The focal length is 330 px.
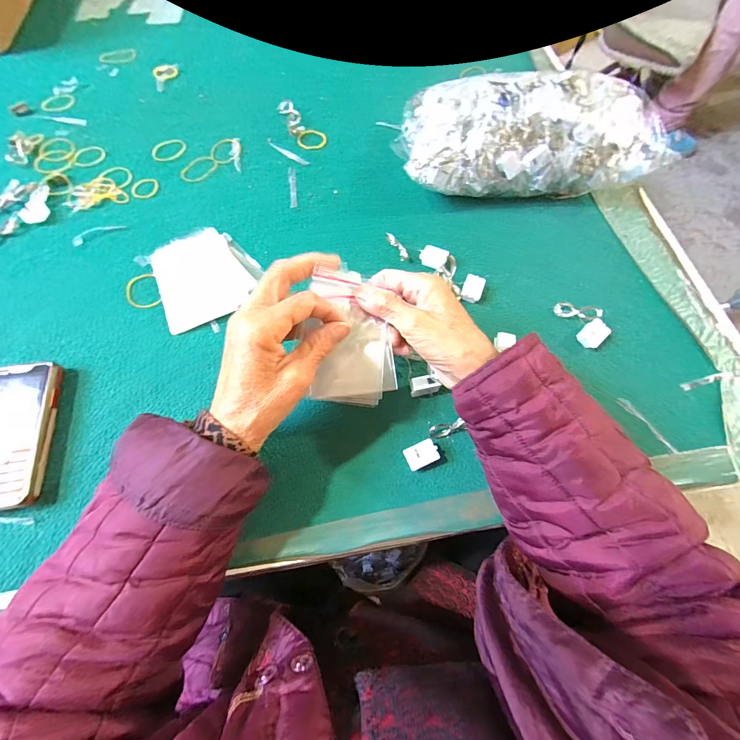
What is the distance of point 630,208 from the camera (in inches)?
16.42

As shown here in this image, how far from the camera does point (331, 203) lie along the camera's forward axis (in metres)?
0.41

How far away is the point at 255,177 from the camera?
426 millimetres

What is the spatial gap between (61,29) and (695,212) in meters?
1.66

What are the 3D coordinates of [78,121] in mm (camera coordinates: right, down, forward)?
(-401, -341, 457)

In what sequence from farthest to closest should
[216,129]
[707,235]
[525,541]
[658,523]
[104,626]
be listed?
[707,235] → [216,129] → [525,541] → [658,523] → [104,626]

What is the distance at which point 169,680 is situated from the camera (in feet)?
0.77

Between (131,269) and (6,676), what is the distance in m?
0.34

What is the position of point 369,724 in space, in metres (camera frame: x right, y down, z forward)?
(0.000, 0.168, 0.158)

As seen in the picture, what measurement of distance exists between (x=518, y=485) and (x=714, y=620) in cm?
12.3

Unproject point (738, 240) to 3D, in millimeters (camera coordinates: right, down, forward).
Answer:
(1169, -412, 1057)

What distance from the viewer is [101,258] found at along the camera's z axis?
0.37 metres

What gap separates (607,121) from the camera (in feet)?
1.19

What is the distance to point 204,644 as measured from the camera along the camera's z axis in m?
0.34

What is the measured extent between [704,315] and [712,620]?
1.008ft

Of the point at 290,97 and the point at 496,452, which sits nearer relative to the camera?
the point at 496,452

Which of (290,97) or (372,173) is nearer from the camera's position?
(372,173)

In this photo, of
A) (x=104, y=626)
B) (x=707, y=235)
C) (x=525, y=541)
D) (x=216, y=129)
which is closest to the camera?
(x=104, y=626)

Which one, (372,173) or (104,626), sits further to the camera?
(372,173)

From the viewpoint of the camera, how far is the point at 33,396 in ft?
0.96

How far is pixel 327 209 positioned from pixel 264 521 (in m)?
0.35

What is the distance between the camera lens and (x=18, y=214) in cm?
38.0

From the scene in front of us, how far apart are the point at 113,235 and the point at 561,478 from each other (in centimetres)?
51.0
